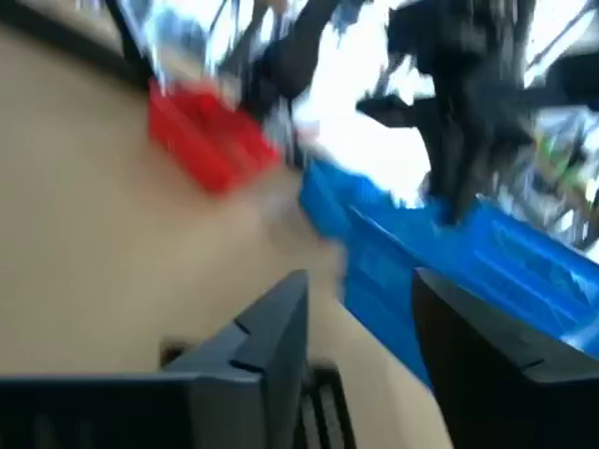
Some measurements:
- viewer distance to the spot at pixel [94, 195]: 39.7 cm
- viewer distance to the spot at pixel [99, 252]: 36.0 cm
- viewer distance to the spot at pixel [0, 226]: 32.9 cm
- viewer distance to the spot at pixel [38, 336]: 29.3 cm
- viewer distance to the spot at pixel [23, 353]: 28.1 cm
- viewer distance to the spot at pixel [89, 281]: 33.9 cm
